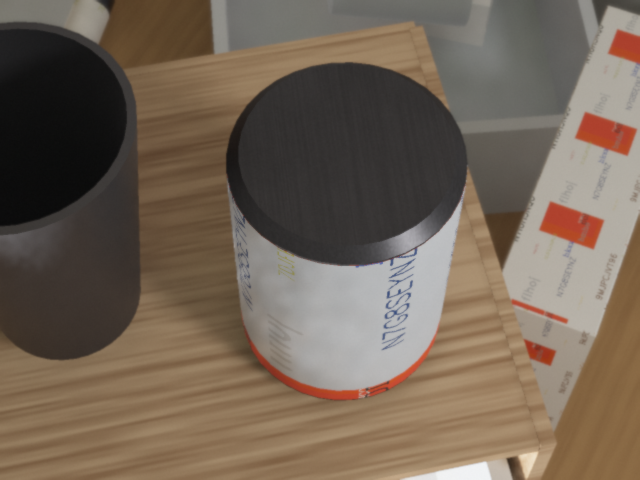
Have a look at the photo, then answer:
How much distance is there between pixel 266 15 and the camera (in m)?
1.16

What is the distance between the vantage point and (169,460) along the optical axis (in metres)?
0.46

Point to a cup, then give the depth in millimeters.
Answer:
[47, 169], 467 millimeters

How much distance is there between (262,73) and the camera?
1.777 feet

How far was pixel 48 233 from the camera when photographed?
1.241 feet

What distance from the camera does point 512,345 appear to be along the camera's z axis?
1.570 ft

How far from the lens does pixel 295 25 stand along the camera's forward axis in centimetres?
115.3

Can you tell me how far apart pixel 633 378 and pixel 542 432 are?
0.55 m

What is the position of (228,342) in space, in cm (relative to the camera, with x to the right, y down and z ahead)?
(-3.4, 3.8, 47.9)

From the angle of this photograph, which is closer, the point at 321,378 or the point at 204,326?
the point at 321,378

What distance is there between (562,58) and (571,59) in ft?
0.10

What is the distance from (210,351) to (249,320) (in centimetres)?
3.4

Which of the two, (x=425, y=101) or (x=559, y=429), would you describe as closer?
(x=425, y=101)

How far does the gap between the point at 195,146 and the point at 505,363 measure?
153 millimetres

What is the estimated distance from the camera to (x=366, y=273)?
1.249 feet

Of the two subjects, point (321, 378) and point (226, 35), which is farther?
point (226, 35)

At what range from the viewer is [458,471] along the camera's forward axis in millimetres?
555

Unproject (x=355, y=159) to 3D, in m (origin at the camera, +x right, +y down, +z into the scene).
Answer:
(0.011, -0.024, 0.389)
